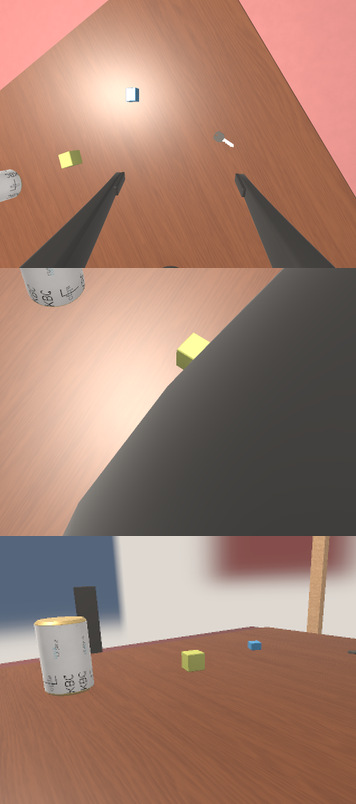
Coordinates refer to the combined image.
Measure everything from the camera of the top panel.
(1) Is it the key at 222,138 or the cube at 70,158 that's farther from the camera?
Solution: The cube.
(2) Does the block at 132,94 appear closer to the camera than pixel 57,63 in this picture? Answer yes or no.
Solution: Yes.
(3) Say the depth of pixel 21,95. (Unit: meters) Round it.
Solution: 0.53 m.
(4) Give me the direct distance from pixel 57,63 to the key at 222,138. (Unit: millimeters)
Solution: 425 mm.
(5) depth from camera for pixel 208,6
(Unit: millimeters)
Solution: 396 mm.
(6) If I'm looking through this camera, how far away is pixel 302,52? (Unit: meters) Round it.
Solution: 1.11 m.
